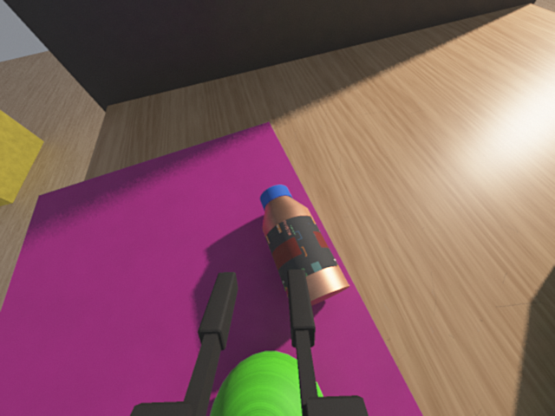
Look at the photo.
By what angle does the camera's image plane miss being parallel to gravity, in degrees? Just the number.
59

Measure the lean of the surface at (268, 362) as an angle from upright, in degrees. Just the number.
27

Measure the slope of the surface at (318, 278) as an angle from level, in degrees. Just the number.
4

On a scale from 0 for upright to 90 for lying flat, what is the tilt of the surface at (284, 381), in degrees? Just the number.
40

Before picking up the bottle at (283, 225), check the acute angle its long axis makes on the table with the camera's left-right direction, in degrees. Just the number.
69

